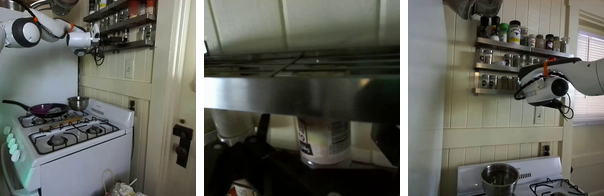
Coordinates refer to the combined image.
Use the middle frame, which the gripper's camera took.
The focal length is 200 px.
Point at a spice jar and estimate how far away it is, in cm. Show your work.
Position in the image: (323, 141)
Opposite edges: (299, 142), (350, 141)
Apparent span = √((350 − 299)² + (142 − 141)²) = 51 px
Real span ≈ 4.1 cm
Depth = focal length × real span ÷ apparent span = 200 × 4.1 ÷ 51 = 16.1 cm
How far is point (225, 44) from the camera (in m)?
0.224
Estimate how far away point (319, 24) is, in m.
0.176
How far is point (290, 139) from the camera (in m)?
0.248
